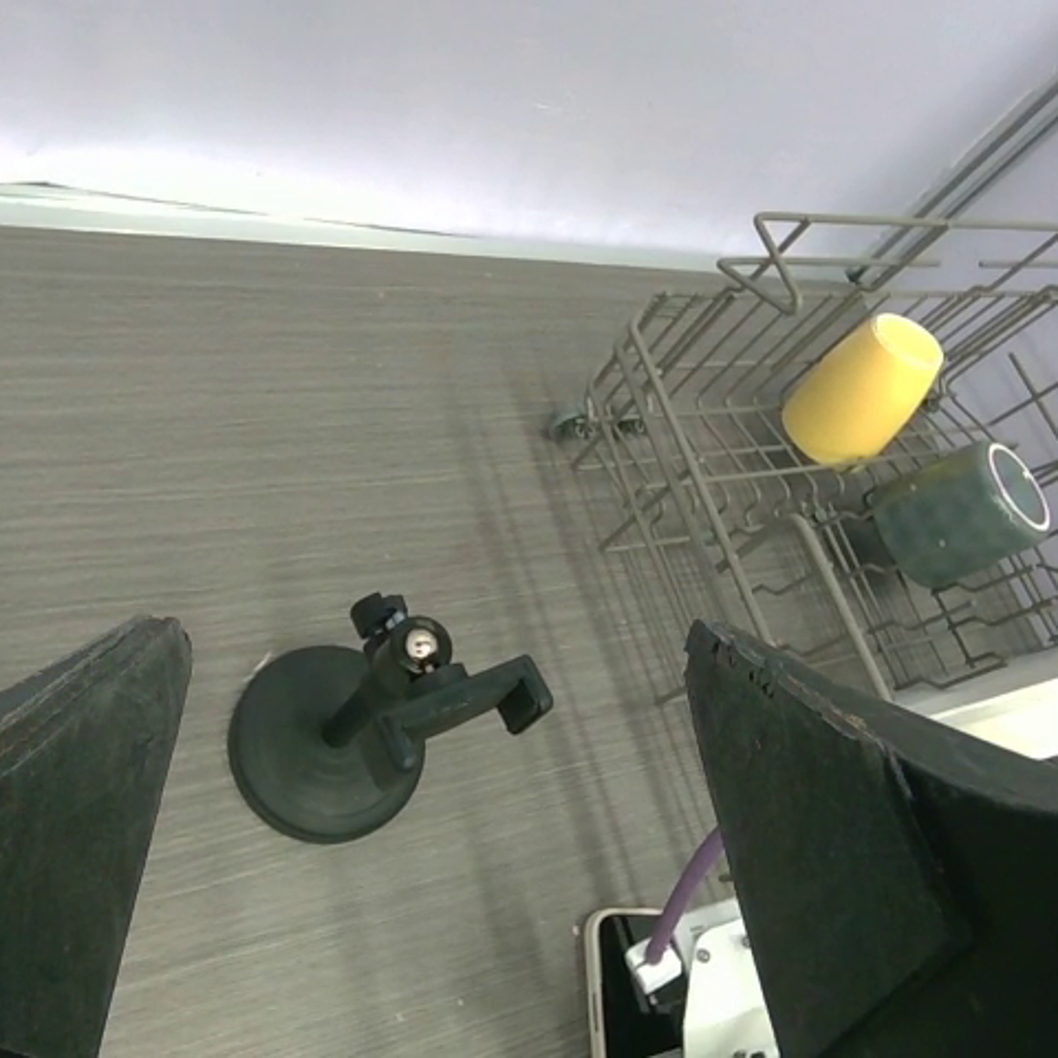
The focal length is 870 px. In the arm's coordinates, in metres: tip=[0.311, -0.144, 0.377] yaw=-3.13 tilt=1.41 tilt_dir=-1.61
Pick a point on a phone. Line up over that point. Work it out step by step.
Phone: pixel (631, 1023)
Where the gripper would land: (206, 902)
Offset right in the image ~ 0.237 m
Offset up in the image ~ -0.054 m
Image right, in the arm's axes = (cos(yaw), sin(yaw)) = (cos(-3.13), sin(-3.13)) = (-1.000, -0.012)
Image up, in the arm's axes = (-sin(yaw), cos(yaw)) = (0.012, -1.000)
Move = offset right * image right + offset up * image up = 0.237 * (-1.000, -0.012) + (-0.054) * (0.012, -1.000) = (-0.238, 0.051) m
Goal = tip + move = (0.311, -0.144) + (-0.238, 0.051) = (0.073, -0.093) m
Length of the move = sqrt((-0.238)**2 + 0.051**2) = 0.243 m
Lined up to begin with (within 0.02 m)? 0.243 >= 0.02, so no
